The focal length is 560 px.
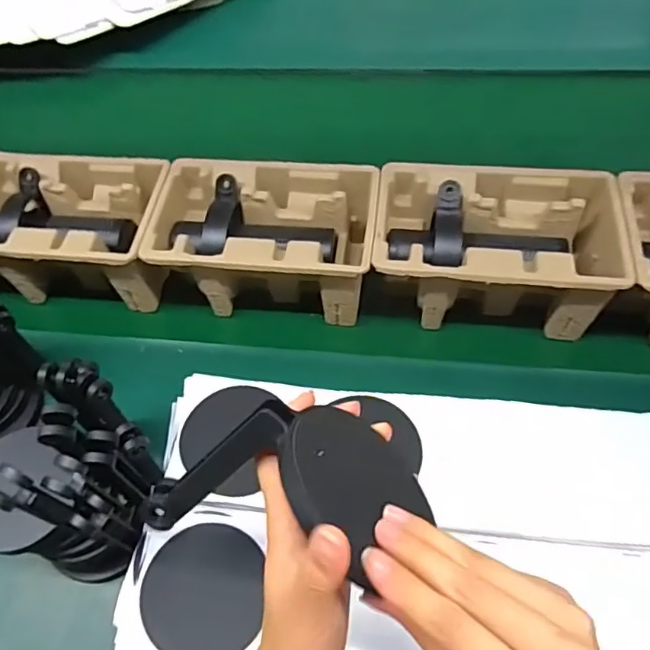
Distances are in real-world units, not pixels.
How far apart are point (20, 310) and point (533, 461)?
0.578 metres

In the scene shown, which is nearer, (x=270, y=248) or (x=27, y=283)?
(x=270, y=248)

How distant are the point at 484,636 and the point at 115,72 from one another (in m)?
1.004

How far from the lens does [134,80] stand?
97.7cm

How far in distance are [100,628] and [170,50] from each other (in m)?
0.887

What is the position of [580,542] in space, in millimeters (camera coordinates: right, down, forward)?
(184, 160, 417)

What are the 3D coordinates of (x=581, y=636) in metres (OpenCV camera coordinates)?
(0.098, 0.121, 0.220)

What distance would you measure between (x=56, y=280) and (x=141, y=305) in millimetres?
109

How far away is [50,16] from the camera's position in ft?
2.865

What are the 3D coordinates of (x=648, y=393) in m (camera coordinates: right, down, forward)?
(0.310, 0.068, 0.565)

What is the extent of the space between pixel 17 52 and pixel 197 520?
2.791ft

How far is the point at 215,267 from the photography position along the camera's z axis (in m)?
0.547

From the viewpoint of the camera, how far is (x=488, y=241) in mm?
565

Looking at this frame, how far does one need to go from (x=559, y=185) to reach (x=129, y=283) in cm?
45.0

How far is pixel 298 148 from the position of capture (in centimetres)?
115.6

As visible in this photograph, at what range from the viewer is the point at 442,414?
0.470m

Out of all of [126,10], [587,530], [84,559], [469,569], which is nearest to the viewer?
[469,569]

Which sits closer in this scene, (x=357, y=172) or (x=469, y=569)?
(x=469, y=569)

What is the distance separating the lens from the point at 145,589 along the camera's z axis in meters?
0.400

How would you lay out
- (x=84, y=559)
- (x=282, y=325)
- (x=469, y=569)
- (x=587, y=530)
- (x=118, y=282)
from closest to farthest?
1. (x=469, y=569)
2. (x=587, y=530)
3. (x=84, y=559)
4. (x=118, y=282)
5. (x=282, y=325)

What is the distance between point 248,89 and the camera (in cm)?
106.3

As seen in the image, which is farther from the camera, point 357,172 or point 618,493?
point 357,172

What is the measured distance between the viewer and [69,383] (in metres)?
0.429
